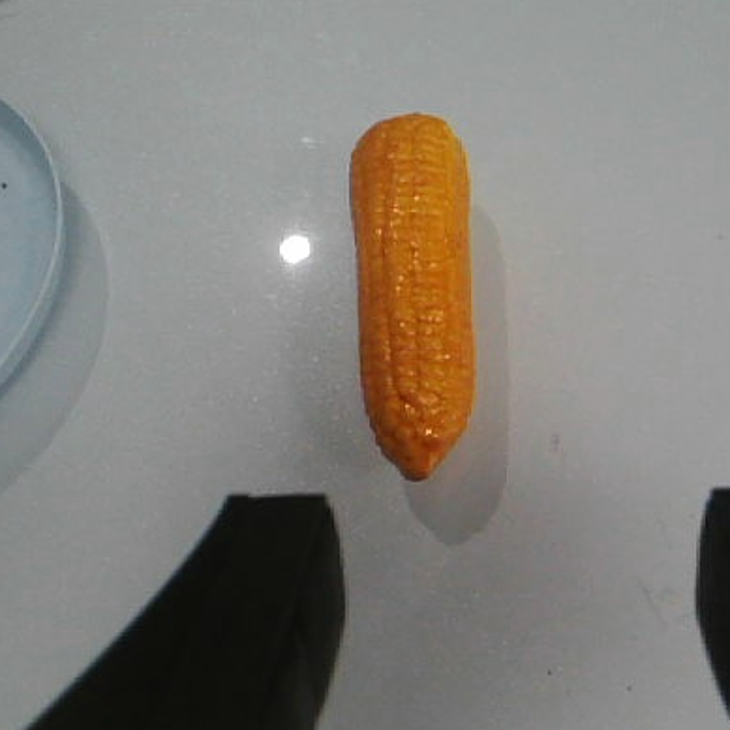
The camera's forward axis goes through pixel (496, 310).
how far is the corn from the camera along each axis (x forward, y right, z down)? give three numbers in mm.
325, -31, -48

